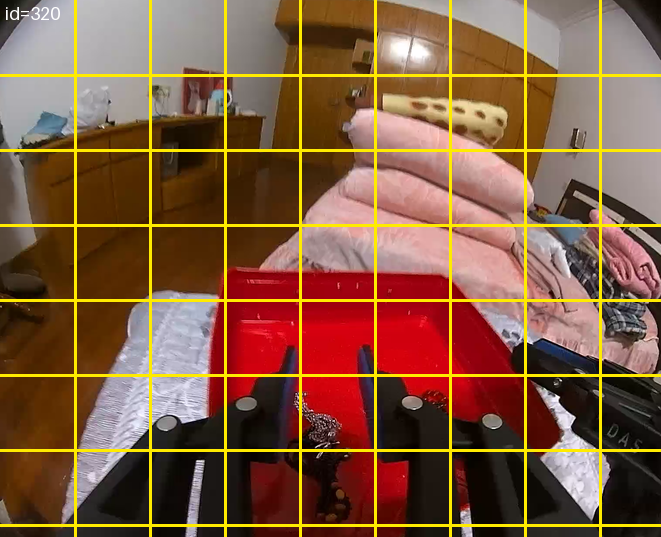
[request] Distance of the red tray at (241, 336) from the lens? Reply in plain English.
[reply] The red tray at (241, 336) sits about 25.1 cm away.
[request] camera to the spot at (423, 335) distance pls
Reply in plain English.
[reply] About 30.3 cm.
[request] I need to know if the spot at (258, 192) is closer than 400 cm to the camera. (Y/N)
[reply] Y
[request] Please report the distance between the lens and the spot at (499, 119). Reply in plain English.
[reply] The spot at (499, 119) sits about 66.2 cm away.
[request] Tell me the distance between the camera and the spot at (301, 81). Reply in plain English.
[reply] I'd estimate 302.4 cm.
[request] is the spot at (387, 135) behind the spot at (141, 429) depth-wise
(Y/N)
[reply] Y
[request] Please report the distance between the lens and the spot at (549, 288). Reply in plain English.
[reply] About 63.0 cm.
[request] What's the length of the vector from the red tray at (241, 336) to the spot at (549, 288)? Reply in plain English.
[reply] Just about 86.0 cm.
